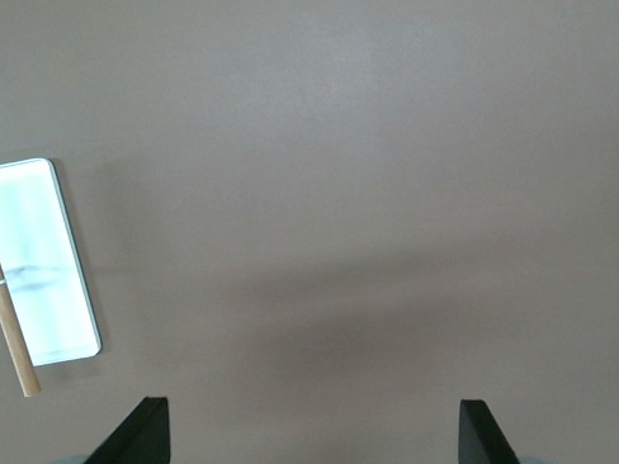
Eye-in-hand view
The distance between the lens and the surface at [540, 41] is 50.7 cm.
From where the picture was taken, the surface at [513, 145] is about 52.9 cm away.
The camera is separated from the surface at [286, 265] by 57.6 cm.
In camera coordinates, the surface at [424, 458] has a depth of 60.5 cm.
Judging by eye, the surface at [494, 269] is 55.6 cm from the camera.
The surface at [306, 155] lies at roughly 55.2 cm from the camera.
From the lens, the surface at [351, 48] is about 52.7 cm away.
